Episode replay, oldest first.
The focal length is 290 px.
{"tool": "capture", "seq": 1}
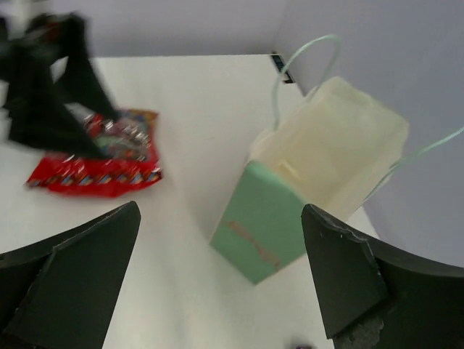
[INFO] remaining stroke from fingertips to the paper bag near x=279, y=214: 7cm
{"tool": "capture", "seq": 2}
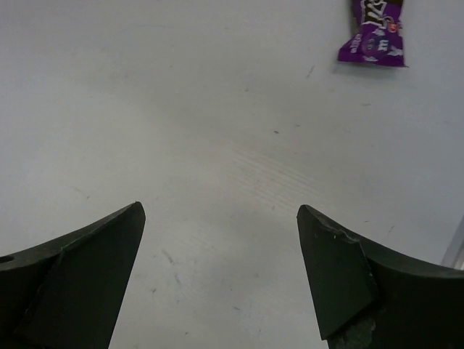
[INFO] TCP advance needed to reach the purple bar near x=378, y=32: 18cm
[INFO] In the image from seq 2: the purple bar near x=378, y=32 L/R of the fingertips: right
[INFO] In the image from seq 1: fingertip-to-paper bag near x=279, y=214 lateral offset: right 5cm
